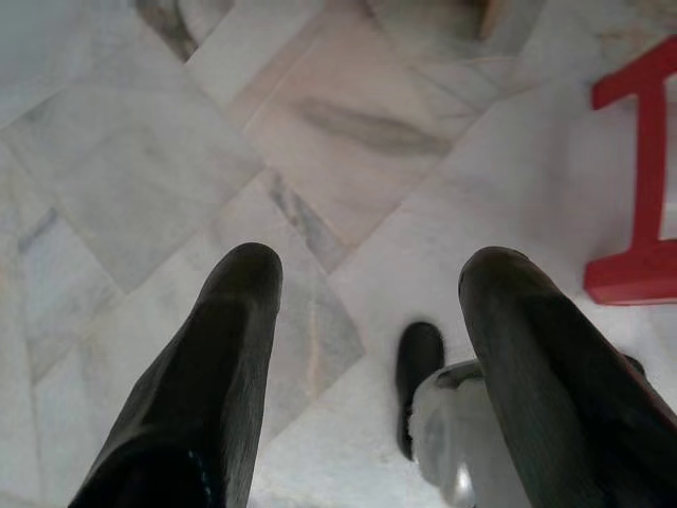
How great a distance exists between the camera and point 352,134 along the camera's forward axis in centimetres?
68.3

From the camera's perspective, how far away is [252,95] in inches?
27.89

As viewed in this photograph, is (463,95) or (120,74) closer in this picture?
(463,95)

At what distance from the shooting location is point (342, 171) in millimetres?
679

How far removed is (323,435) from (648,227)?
0.515 metres

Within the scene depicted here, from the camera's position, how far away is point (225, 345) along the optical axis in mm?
64

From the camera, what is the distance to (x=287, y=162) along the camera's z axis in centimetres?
68.9

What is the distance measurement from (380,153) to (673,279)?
412 mm

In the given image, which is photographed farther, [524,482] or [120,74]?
[120,74]

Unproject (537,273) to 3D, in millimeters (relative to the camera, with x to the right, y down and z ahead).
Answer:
(40, 5, 86)

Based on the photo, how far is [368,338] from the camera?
2.113 feet

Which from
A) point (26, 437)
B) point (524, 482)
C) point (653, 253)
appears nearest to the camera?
point (524, 482)

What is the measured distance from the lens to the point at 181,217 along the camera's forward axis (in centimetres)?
70.0

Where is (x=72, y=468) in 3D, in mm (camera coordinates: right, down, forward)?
(-428, 354, 681)

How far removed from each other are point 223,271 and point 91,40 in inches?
35.79

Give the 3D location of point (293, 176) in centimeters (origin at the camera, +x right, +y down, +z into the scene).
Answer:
(-7.4, -11.5, 68.6)

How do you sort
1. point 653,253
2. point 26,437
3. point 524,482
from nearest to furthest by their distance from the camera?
point 524,482, point 653,253, point 26,437

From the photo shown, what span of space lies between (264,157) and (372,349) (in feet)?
1.143

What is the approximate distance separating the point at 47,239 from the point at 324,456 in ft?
1.903

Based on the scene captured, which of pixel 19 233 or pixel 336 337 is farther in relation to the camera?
pixel 19 233

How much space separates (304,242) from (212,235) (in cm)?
15.1

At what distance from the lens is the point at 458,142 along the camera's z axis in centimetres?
66.7

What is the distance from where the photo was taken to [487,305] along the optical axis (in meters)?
0.089
